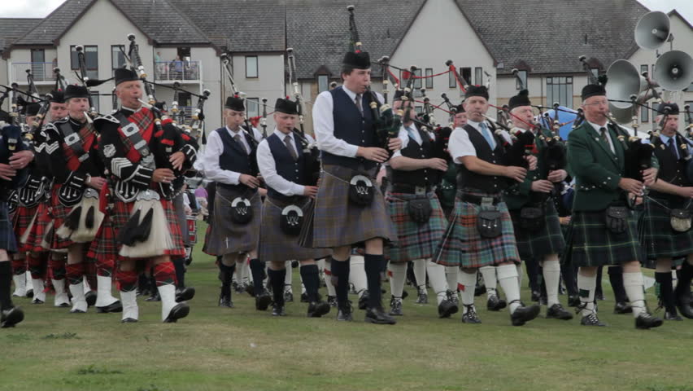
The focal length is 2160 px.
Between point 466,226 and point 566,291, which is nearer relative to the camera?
point 466,226

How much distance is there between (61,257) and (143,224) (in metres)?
4.63

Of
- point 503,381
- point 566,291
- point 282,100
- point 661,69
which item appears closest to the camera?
point 503,381

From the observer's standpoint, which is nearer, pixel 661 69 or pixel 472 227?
pixel 472 227

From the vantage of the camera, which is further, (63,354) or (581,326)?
(581,326)

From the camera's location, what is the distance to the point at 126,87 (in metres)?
15.6

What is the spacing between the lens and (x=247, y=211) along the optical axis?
63.1 ft

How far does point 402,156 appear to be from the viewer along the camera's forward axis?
708 inches

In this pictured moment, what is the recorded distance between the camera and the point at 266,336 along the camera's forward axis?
45.6ft

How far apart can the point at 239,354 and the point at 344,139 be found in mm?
3685

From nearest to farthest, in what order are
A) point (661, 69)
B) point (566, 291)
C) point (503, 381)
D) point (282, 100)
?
point (503, 381) → point (282, 100) → point (566, 291) → point (661, 69)

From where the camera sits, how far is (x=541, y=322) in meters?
16.8

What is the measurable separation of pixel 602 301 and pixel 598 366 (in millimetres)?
10206

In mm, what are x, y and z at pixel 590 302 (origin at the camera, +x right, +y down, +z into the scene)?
(1886, 825, 16694)

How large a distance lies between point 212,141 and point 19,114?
2.07 metres

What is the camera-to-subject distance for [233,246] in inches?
760

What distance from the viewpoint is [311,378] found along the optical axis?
11.0 m

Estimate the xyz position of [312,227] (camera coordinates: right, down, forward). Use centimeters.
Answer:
(-26, 25, 1665)

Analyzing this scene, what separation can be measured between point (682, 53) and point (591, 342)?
14554mm

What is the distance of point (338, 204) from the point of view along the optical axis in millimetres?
15564

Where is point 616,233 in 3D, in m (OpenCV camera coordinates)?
(2.02, 0.28, 16.23)

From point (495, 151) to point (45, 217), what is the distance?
5090 millimetres

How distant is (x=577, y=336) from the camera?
15010 mm
